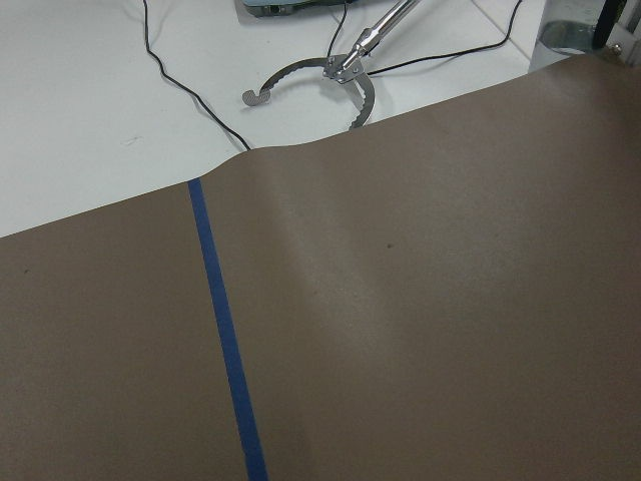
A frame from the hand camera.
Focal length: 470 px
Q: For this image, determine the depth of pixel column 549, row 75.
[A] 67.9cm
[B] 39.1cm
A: B
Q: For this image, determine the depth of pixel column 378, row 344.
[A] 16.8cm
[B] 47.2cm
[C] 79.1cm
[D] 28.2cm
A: D
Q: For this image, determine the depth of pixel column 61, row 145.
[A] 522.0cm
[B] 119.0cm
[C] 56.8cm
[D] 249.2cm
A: C
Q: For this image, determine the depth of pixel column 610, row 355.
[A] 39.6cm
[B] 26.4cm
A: B
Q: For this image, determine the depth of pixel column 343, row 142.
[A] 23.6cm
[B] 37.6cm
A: B
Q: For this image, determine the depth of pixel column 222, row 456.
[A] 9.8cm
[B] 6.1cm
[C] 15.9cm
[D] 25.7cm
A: D
